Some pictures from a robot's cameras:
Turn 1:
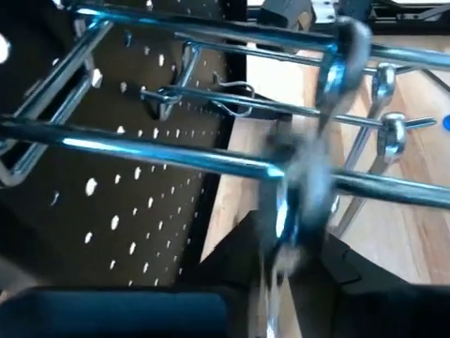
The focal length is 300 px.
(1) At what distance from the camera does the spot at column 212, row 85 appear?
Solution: 10.8 inches
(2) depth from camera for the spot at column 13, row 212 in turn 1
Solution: 3.3 inches
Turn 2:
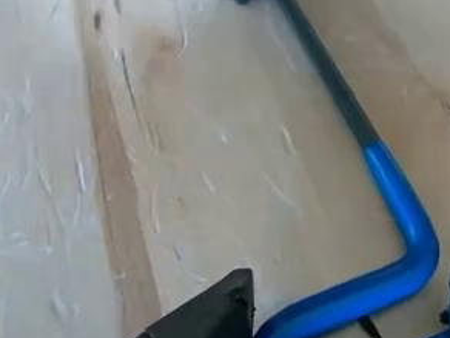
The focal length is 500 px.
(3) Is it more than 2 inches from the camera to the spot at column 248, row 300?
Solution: yes
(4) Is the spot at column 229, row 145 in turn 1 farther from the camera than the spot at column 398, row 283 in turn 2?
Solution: yes
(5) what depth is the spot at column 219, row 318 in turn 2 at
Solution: 3.1 inches
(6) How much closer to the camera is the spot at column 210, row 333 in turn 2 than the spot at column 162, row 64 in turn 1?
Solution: 3.4 inches
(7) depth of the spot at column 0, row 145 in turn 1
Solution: 2.8 inches
